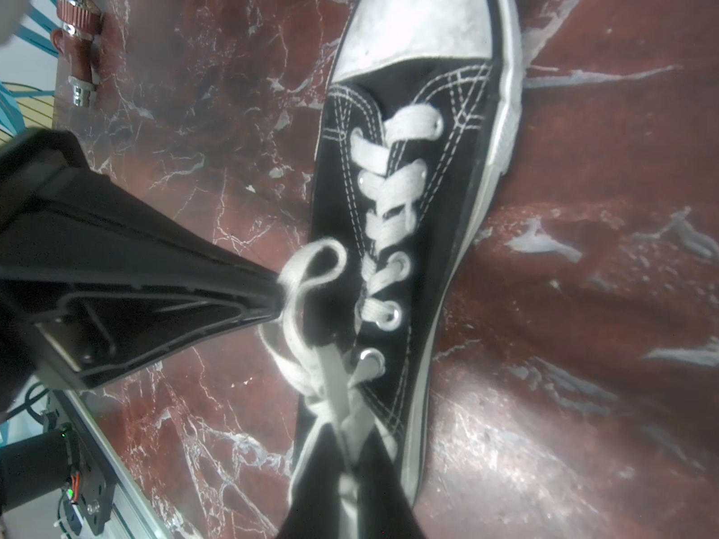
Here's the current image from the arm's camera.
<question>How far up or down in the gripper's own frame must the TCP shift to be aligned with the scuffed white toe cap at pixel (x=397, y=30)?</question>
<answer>up 111 millimetres</answer>
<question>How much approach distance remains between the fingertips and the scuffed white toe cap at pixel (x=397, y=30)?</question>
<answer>77 millimetres</answer>
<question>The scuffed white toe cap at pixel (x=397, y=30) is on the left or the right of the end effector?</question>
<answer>right</answer>
